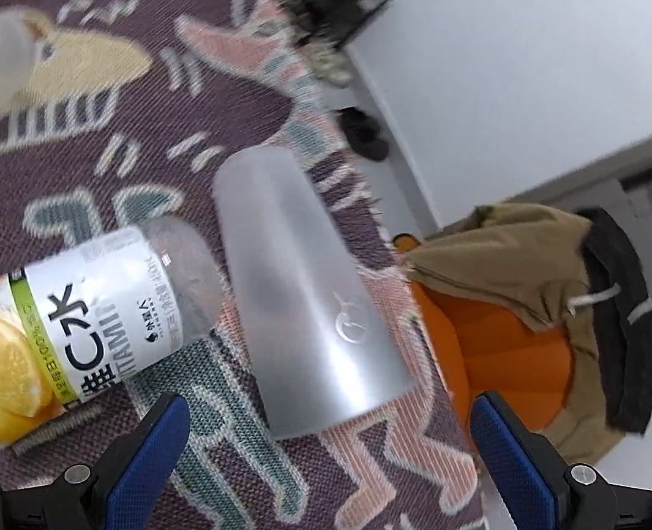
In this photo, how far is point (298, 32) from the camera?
1476 millimetres

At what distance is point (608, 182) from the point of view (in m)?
1.028

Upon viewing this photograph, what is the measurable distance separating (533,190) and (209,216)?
1.346 meters

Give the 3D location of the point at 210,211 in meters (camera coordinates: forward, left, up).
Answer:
(0.229, 0.073, 0.034)

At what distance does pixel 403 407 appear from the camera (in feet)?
0.822

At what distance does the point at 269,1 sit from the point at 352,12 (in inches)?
58.40

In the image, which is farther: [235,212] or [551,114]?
[551,114]

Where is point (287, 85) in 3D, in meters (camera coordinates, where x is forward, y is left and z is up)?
(0.259, 0.029, 0.134)

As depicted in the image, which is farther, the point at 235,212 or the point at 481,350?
the point at 481,350

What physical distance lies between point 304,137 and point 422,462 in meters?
0.252

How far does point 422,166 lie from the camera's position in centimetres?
157.7

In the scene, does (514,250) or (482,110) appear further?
(482,110)

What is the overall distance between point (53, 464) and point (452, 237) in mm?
825

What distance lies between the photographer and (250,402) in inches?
8.10

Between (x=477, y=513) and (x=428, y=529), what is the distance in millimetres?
43

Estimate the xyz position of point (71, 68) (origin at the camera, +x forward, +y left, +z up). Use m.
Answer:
(0.189, 0.173, 0.138)

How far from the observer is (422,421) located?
24.7 cm

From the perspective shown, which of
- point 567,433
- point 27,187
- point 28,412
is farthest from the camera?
point 567,433

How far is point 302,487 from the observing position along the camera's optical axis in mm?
206

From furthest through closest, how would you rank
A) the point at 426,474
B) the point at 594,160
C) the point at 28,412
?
the point at 594,160 → the point at 426,474 → the point at 28,412

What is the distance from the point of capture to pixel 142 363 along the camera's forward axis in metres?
0.138

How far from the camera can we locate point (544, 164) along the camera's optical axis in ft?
3.917

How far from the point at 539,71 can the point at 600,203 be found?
52.4 centimetres
